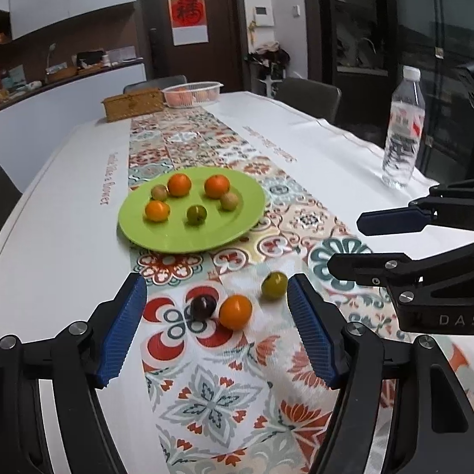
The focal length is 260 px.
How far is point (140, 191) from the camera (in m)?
0.427
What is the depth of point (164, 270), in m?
0.301
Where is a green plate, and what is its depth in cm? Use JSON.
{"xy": [168, 237], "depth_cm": 34.0}
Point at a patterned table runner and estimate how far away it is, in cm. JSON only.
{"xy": [239, 401], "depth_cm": 17.0}
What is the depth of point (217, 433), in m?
0.148
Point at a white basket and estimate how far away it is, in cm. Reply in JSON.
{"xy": [190, 95], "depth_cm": 98.6}
